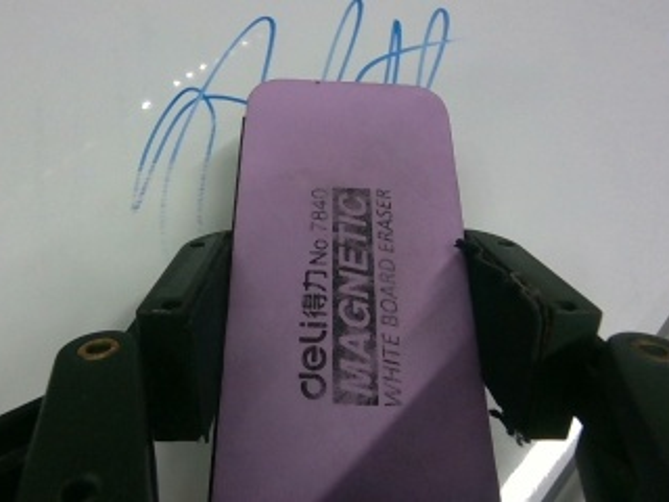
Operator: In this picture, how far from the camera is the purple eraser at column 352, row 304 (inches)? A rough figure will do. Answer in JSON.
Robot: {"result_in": 3}
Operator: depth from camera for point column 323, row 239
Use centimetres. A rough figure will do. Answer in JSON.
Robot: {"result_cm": 9}
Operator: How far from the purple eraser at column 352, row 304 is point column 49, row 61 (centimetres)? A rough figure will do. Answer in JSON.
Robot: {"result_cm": 14}
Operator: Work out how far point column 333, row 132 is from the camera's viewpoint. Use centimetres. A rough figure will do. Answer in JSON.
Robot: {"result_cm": 10}
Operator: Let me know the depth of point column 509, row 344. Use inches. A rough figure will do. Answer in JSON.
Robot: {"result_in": 3}
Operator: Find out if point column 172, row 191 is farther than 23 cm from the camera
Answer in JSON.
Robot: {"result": false}
